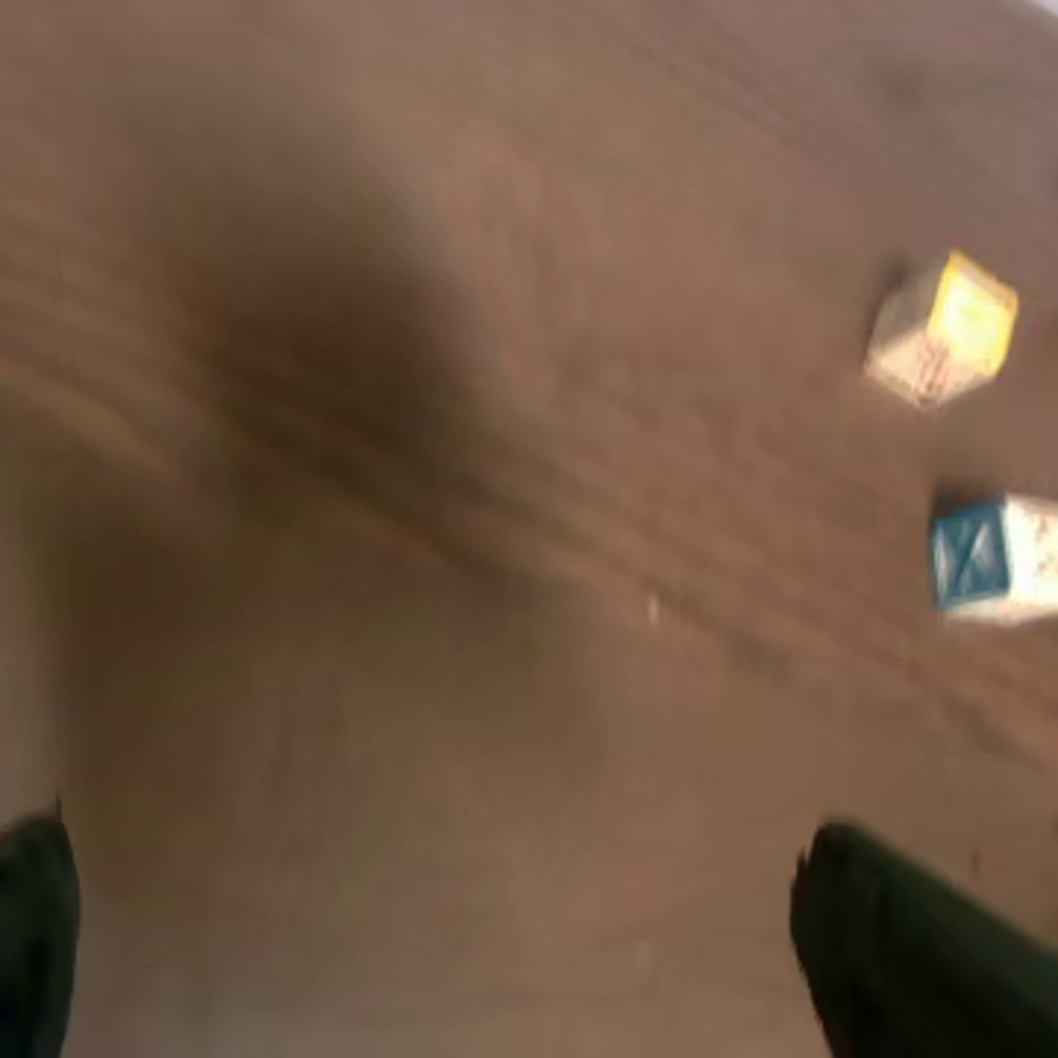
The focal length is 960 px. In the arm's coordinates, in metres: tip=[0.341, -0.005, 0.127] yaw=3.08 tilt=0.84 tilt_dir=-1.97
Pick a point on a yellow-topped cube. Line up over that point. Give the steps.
Yellow-topped cube: pixel (944, 321)
Where the gripper would land: (224, 851)
Error right in the image: about 0.207 m
Error up in the image: about 0.160 m
Image right, in the arm's axes = (cos(yaw), sin(yaw)) = (cos(3.08), sin(3.08)) = (-0.998, 0.062)
Image up, in the arm's axes = (-sin(yaw), cos(yaw)) = (-0.062, -0.998)
Move = error right * image right + error up * image up = 0.207 * (-0.998, 0.062) + 0.160 * (-0.062, -0.998) = (-0.217, -0.147) m
New position = tip + move = (0.341, -0.005) + (-0.217, -0.147) = (0.124, -0.152) m
Length of the move = sqrt((-0.217)^2 + (-0.147)^2) = 0.262 m
Lined up before the move (within 0.02 m)? 0.262 >= 0.02, so no
